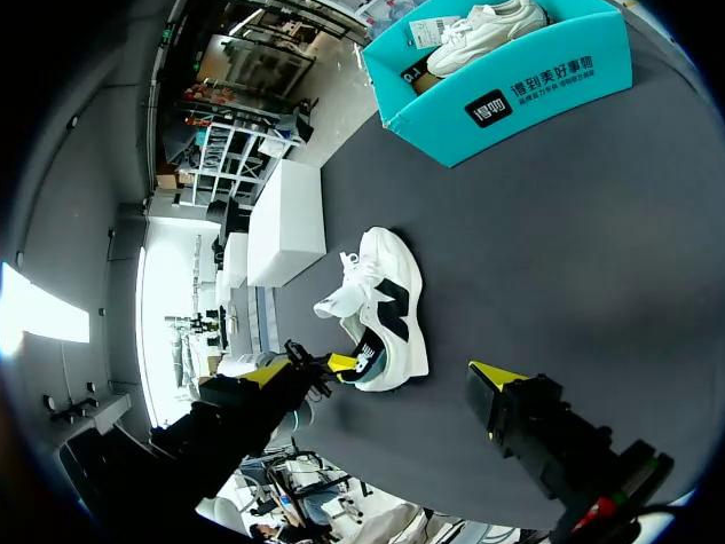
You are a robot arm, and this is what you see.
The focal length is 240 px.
how about the spot at pixel (x=344, y=107), is it farther than 100 cm from the camera
True or false? True.
What depth does the camera see the spot at pixel (x=530, y=144) at in cm? Number only. 25.3
How far is the spot at pixel (x=329, y=173) from the spot at pixel (x=205, y=126) in cm? Number only. 308.7
